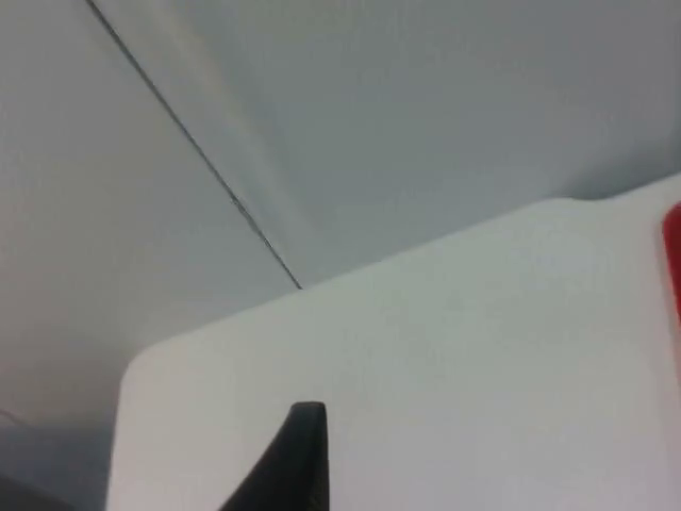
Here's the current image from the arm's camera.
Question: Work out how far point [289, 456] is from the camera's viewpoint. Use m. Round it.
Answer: roughly 0.09 metres

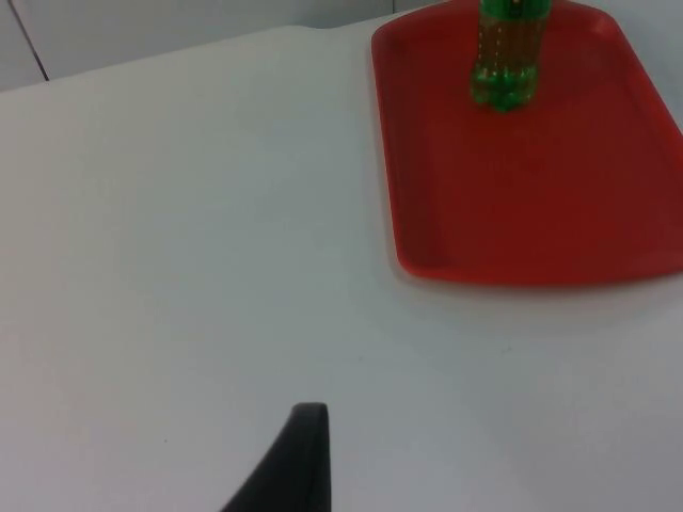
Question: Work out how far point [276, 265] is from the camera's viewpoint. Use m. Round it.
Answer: roughly 0.51 metres

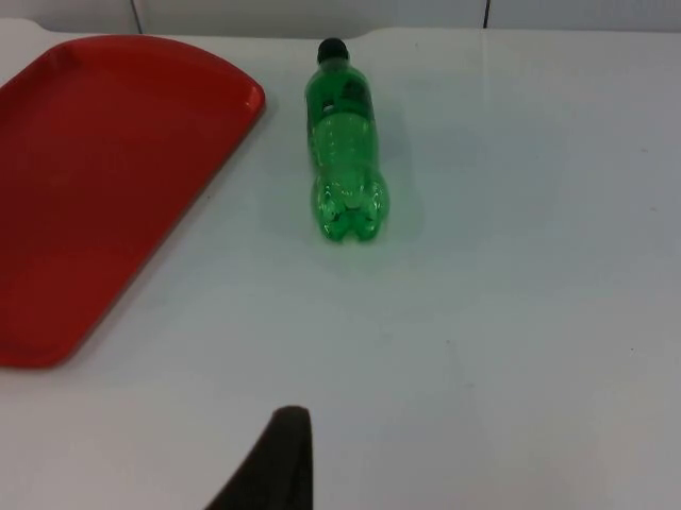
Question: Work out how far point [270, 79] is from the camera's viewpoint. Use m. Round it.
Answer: roughly 0.66 metres

